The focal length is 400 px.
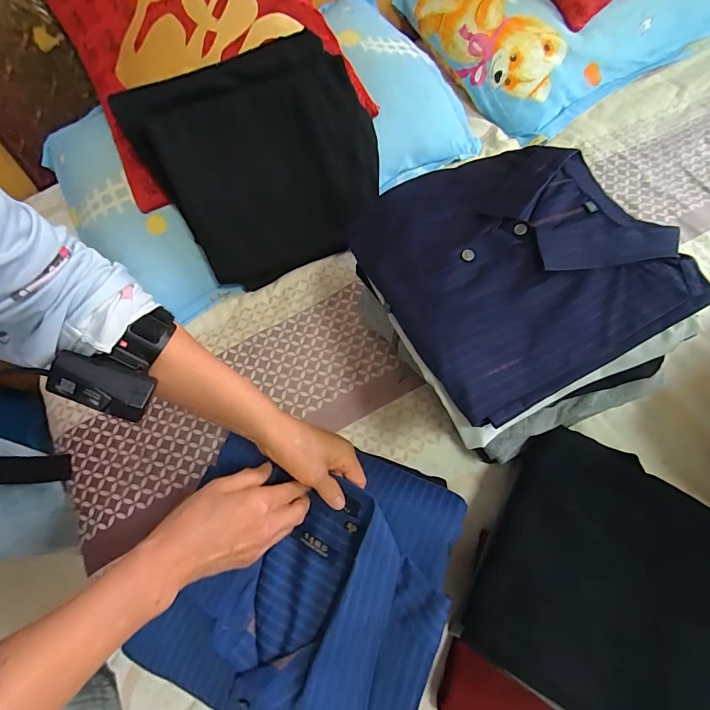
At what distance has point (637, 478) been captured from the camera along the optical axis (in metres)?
0.434

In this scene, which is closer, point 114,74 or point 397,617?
point 397,617

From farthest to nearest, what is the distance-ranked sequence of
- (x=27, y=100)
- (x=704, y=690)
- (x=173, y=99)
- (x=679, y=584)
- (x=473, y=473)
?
(x=27, y=100) → (x=173, y=99) → (x=473, y=473) → (x=679, y=584) → (x=704, y=690)

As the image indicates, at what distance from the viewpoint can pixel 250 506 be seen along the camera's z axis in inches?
13.55

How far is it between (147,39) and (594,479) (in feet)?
2.815

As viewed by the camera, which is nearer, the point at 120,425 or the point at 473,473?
the point at 473,473

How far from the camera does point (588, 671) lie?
0.352 meters

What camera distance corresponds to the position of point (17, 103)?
682 mm

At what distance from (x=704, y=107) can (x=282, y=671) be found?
113.9 cm

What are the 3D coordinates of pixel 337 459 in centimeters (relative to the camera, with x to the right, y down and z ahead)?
(-1.6, 10.0, 39.7)

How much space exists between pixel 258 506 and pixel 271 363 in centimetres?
28.0

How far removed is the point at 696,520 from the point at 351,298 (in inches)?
19.06

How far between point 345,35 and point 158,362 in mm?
686

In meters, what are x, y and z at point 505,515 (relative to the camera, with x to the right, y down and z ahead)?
(0.159, 0.167, 0.430)

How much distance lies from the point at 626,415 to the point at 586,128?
54.7cm

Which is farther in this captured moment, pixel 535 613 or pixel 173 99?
pixel 173 99

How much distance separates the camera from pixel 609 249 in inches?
14.22

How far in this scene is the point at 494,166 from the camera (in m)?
0.468

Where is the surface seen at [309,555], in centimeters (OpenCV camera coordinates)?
(-4.4, 19.6, 40.8)

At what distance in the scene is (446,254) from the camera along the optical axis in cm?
38.3

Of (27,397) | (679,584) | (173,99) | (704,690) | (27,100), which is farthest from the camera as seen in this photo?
(27,397)

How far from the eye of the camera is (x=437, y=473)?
0.519 meters

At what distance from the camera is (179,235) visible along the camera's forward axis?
63.7cm
